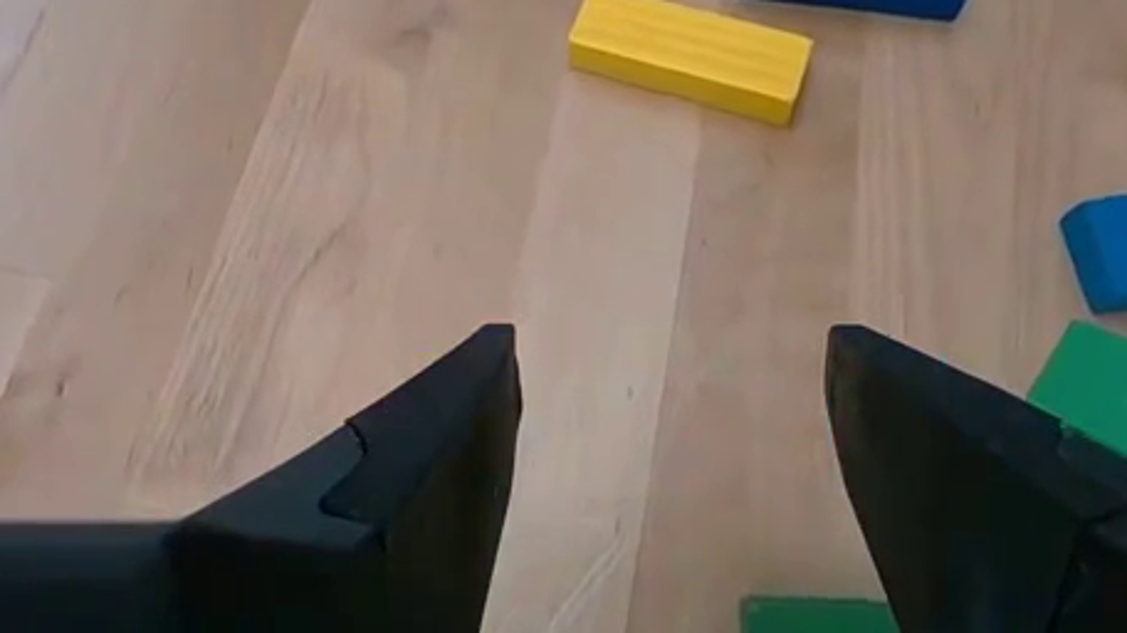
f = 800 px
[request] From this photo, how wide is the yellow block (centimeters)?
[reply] roughly 2.7cm
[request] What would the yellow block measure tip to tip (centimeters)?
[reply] roughly 7.1cm
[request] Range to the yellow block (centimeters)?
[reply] roughly 24.3cm
